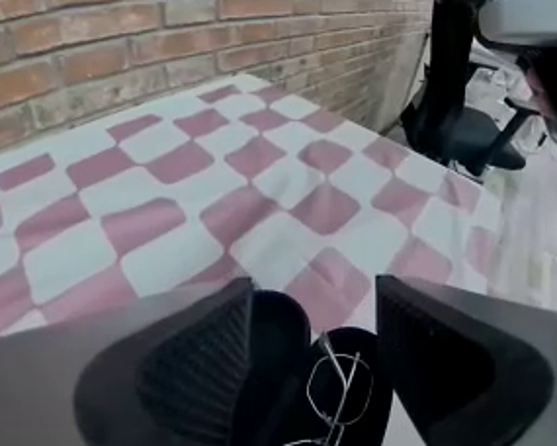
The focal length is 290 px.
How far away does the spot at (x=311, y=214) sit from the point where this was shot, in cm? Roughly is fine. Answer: Looks like 36 centimeters.
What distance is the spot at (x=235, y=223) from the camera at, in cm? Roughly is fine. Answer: 34 centimeters or so.
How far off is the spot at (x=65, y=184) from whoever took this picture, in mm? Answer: It's 345 millimeters away.
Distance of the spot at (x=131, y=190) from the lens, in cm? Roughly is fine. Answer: The depth is 35 centimeters.
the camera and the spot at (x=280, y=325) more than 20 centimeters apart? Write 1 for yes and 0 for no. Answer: 1
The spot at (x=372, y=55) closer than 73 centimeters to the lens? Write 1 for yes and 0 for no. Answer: 0
